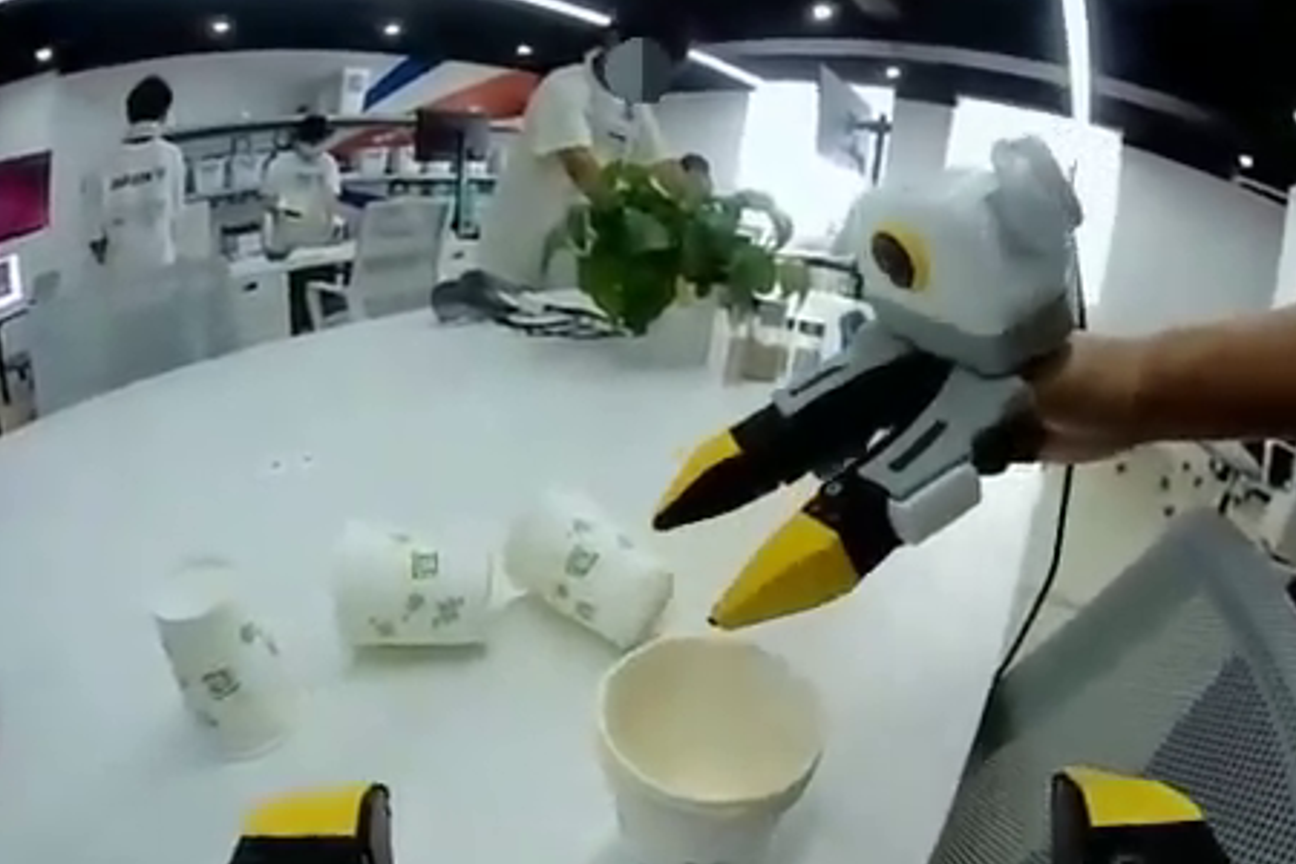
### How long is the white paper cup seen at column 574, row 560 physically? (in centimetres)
approx. 9.9cm

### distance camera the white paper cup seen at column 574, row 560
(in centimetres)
approx. 33.2cm

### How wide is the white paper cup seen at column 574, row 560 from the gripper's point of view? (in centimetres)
approx. 5.8cm

